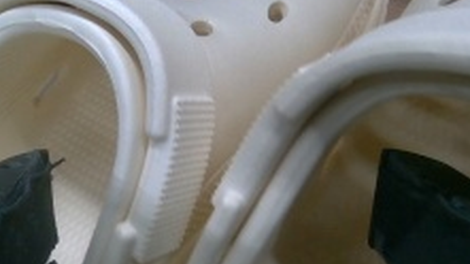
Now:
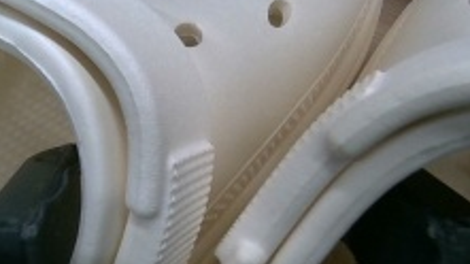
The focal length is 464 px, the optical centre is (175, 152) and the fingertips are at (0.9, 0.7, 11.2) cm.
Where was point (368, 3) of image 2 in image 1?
[367, 4]
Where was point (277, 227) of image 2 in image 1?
[251, 177]
